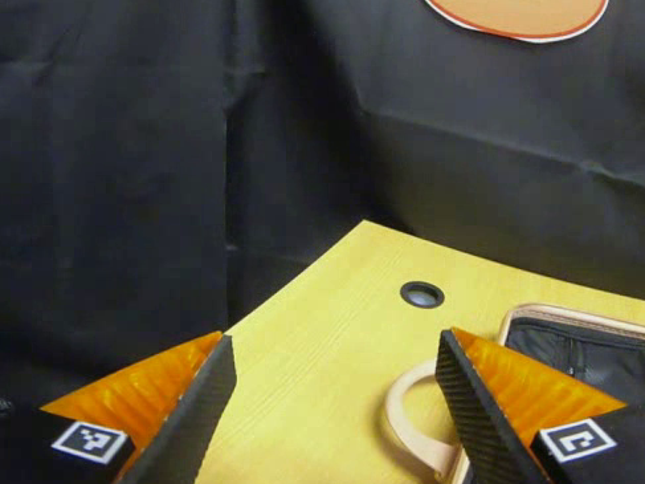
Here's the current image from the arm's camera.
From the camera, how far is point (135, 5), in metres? approx. 0.420 meters
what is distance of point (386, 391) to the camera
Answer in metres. approx. 0.333 meters
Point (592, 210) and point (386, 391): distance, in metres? approx. 0.365 meters
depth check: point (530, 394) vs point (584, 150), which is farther point (584, 150)
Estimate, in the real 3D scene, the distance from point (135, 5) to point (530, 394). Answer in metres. approx. 0.581 meters
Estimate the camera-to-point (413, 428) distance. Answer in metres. approx. 0.275 meters
